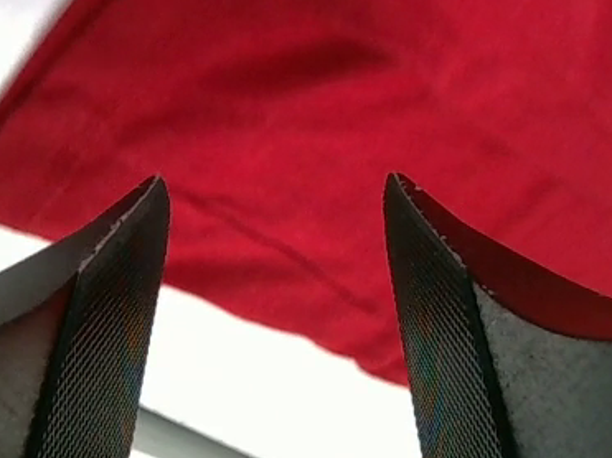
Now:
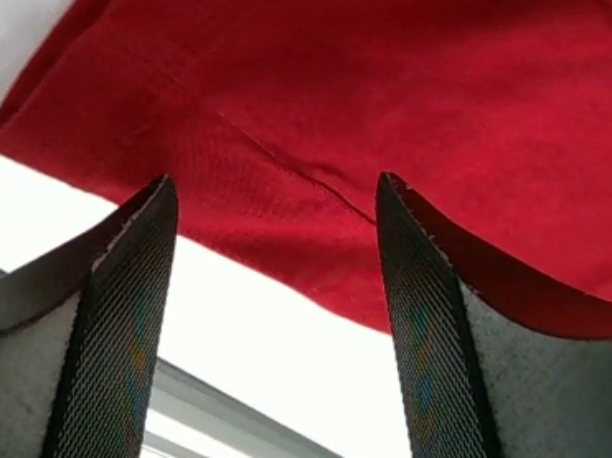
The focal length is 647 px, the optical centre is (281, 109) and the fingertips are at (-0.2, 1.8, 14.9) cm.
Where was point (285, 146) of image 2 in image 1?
[184, 185]
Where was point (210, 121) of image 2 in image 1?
[122, 169]
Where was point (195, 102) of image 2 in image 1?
[109, 155]
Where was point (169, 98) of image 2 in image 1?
[89, 153]
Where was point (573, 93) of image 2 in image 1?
[396, 123]
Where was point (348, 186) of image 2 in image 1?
[239, 213]
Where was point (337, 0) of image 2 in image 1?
[209, 70]
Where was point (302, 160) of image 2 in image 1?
[200, 194]
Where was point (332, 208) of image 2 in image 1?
[229, 232]
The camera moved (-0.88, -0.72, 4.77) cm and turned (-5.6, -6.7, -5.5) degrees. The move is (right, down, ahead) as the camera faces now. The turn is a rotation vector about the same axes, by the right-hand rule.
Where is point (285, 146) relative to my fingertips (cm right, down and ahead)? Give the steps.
Same point in image 1: (184, 185)
Lens distortion: small
With the camera's turn undone = (184, 185) rotated by (5.6, 6.7, 5.5) degrees = (257, 115)
Parallax in y = 115 − 146 = -31 px
Pixels from centre = 115 − 109 = 6 px
Depth = (focal length × move down − pixels from centre × move ahead) ÷ parallax = (647 × (-0.72) − 6 × 4.77) ÷ (-31) = (-465.84 − 28.62) ÷ (-31) = -494.46 ÷ (-31) = 16.0 cm
Right of the camera = (x − centre x) × depth ÷ focal length = (285 − 281) × 16.0 ÷ 647 = 0.1 cm
Down from the camera = (y − centre y) × depth ÷ focal length = (146 − 109) × 16.0 ÷ 647 = 0.9 cm
Offset = (right, down, depth) − fingertips = (0.1, 0.9, 16.0) − (-0.2, 1.8, 14.9) = (0.3, -0.9, 1.1) cm
Between the fingers? maybe
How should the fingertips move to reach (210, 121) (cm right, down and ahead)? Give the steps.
Same point in image 1: (122, 169)
Lens distortion: small, but there's too little parallax to triangulate reliably
Estimated depth ≈ 15.1 cm
Right of the camera = (x − centre x) × depth ÷ focal length = (210 − 281) × 15.1 ÷ 647 = -1.7 cm
Down from the camera = (y − centre y) × depth ÷ focal length = (121 − 109) × 15.1 ÷ 647 = 0.3 cm
Offset = (right, down, depth) − fingertips = (-1.7, 0.3, 15.1) − (-0.2, 1.8, 14.9) = (-1.5, -1.5, 0.2) cm
Between the fingers? maybe
